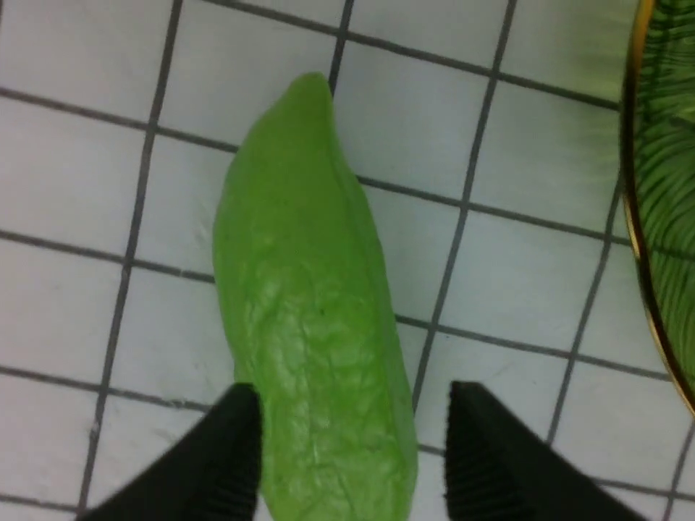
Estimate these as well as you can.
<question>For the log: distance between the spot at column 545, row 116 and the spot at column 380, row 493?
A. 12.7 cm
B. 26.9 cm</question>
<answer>A</answer>
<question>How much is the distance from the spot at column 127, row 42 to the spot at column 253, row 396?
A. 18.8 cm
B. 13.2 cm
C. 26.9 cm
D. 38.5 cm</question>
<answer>B</answer>
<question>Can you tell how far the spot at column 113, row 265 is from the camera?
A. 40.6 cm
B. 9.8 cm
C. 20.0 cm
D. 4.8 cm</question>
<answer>C</answer>
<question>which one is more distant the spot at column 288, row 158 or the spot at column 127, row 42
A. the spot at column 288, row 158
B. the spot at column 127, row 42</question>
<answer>B</answer>
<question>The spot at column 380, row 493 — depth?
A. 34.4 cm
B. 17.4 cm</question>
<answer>B</answer>
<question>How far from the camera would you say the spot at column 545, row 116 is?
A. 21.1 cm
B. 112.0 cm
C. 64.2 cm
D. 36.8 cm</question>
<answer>A</answer>
